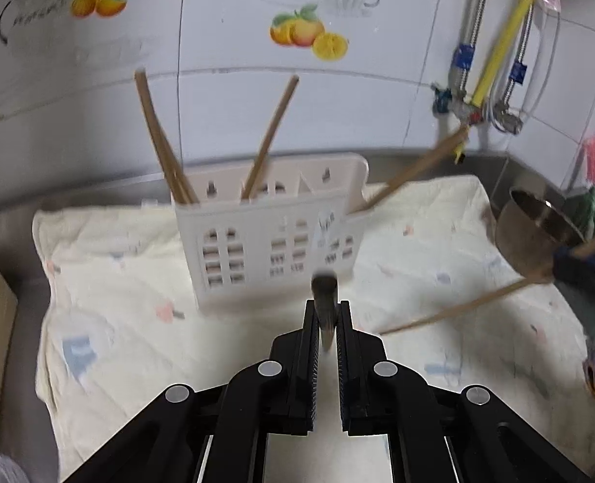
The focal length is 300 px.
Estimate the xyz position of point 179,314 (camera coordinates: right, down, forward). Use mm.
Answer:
(-129, 80, 303)

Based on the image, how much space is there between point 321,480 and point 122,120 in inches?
15.81

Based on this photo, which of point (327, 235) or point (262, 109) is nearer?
point (327, 235)

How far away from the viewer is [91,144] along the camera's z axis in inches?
10.81

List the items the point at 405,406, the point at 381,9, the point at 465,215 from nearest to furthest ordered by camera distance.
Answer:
1. the point at 405,406
2. the point at 381,9
3. the point at 465,215

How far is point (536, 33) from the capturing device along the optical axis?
1.127 feet

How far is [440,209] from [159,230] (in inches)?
17.50

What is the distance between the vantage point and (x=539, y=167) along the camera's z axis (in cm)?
46.9

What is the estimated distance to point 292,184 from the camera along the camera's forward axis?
1.013 ft

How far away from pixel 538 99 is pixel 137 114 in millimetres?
700

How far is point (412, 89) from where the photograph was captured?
0.376 meters

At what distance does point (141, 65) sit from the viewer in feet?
0.804

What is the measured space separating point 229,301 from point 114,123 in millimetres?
239

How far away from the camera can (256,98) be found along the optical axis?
320 millimetres

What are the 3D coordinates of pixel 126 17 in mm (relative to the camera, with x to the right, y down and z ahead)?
(-182, -221, 201)

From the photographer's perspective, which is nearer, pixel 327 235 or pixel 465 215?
pixel 327 235

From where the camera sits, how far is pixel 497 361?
0.905ft
